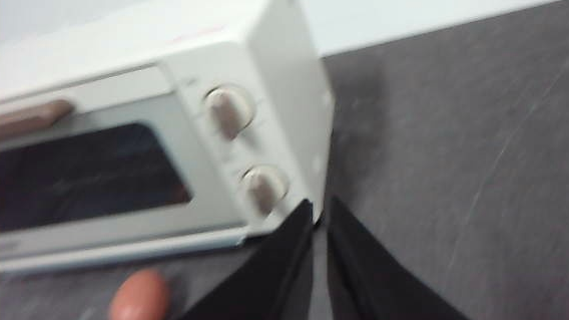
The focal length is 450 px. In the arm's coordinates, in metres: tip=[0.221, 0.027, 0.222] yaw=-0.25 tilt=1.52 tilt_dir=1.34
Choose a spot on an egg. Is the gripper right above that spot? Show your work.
Egg: at (139, 305)
Where the gripper would land: below the picture
Gap right in the picture ≈ -0.199 m
Gap up in the picture ≈ 0.159 m
Picture right, in the arm's axes = (cos(yaw), sin(yaw)) = (cos(-0.25), sin(-0.25)) = (0.969, -0.247)
Picture up, in the arm's axes = (-sin(yaw), cos(yaw)) = (0.247, 0.969)
Move = gap right × picture right + gap up × picture up = -0.199 × (0.969, -0.247) + 0.159 × (0.247, 0.969) = (-0.154, 0.203) m
Goal = tip + move = (0.221, 0.027) + (-0.154, 0.203) = (0.067, 0.230) m
Length of the move = √((-0.154)² + 0.203²) = 0.255 m
Lined up (within 0.02 m)? 0.255 ≥ 0.02, so no
